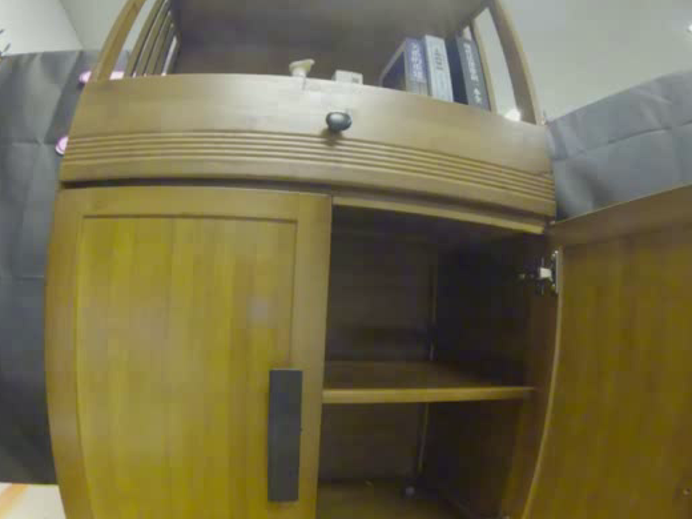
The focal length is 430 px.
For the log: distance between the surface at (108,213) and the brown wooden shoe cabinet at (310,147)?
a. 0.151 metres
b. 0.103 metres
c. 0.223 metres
c
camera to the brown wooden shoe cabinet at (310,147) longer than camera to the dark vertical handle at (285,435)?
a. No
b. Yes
b
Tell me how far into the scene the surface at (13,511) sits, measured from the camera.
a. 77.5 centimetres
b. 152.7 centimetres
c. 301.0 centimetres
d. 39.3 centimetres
d
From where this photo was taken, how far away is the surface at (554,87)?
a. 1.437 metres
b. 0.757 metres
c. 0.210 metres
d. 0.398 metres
a
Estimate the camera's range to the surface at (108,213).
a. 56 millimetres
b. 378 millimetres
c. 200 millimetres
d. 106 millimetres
b
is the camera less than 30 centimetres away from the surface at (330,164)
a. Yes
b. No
b
